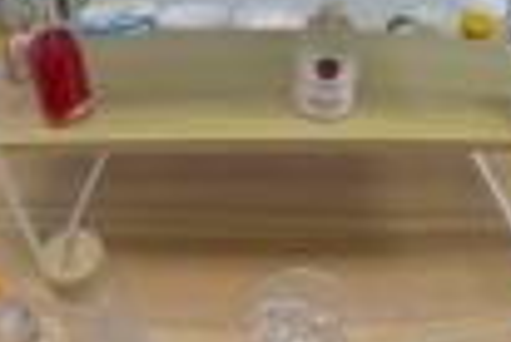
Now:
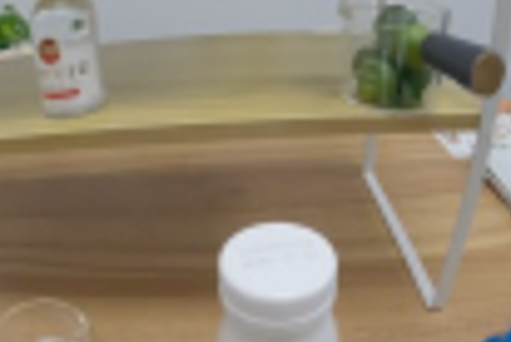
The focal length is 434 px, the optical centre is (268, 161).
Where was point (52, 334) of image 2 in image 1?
[283, 295]
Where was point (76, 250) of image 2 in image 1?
[245, 212]
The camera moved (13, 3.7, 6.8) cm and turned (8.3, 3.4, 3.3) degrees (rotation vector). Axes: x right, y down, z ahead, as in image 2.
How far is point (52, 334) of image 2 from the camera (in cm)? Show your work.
Match in image 1: (283, 295)
Lens distortion: too large to triangulate
Depth ≈ 22.2 cm
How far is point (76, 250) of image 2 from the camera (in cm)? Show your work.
Match in image 1: (245, 212)
Lens distortion: too large to triangulate
Depth ≈ 36.4 cm
